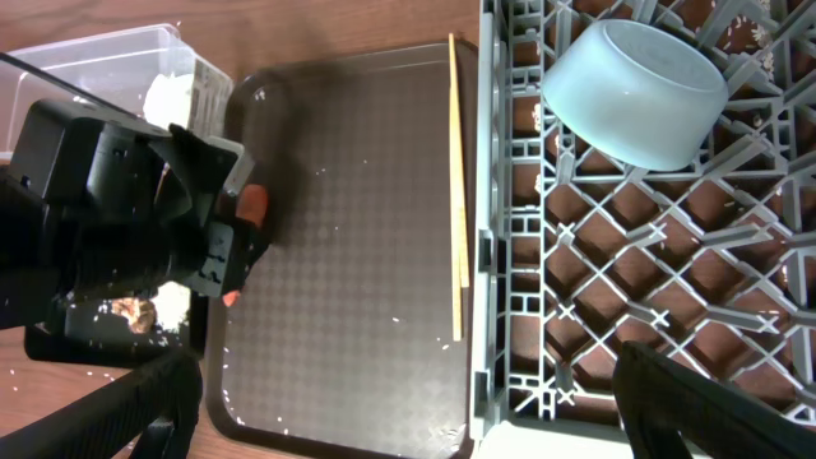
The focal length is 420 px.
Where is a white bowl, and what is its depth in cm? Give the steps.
Position in the image: (635, 91)
Endpoints: (567, 52), (705, 133)
Span in the image = √((705 - 567)² + (133 - 52)²) = 160 px
True span ≈ 10.0 cm
Depth = focal length · true span / span in the image = 420 · 10.0 / 160 = 26.2 cm
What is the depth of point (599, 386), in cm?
33.0
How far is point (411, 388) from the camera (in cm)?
38.4
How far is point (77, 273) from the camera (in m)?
0.242
